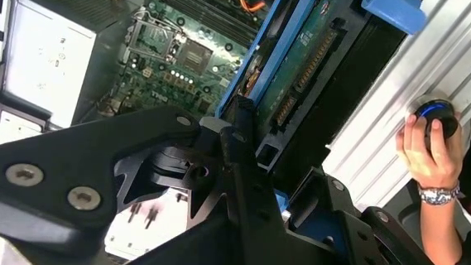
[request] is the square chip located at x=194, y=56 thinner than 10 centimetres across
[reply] yes
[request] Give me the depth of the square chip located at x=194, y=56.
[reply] Maybe 18.9 inches.
